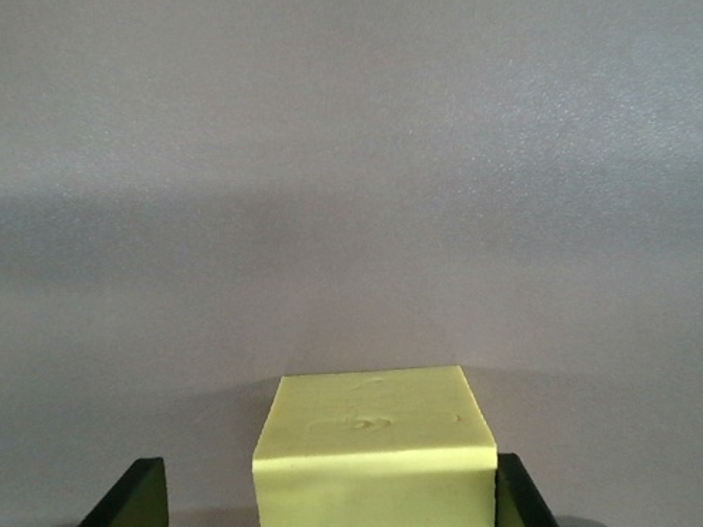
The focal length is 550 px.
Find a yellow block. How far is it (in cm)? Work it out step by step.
Position in the image: (376, 462)
Endpoints: (255, 485), (493, 485)
Apparent size = 493 − 255 = 238 px
Physical size ≈ 5.8 cm
Distance from the camera = focal length × physical size ÷ apparent size = 550 × 5.8 ÷ 238 = 13.4 cm
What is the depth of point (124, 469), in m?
0.197
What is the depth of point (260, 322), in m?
0.188
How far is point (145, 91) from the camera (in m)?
0.177
